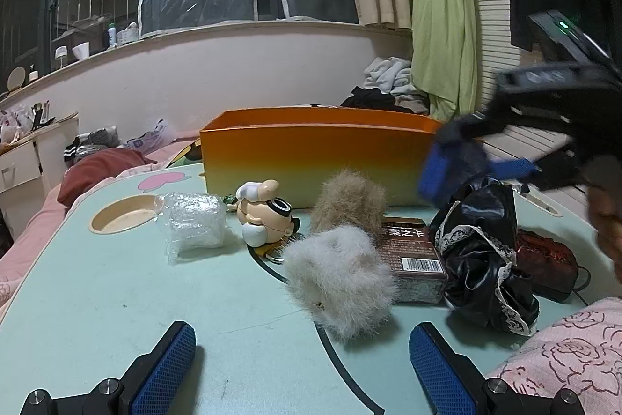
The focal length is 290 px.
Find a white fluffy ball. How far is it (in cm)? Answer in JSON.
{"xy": [340, 280], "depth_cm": 11.1}
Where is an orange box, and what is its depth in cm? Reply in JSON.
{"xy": [321, 153], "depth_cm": 19.8}
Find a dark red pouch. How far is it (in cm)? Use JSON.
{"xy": [545, 256], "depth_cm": 13.2}
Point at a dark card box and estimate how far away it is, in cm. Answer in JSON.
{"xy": [414, 256], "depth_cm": 14.1}
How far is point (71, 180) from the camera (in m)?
0.687
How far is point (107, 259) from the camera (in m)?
0.170
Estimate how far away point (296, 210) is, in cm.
22.3
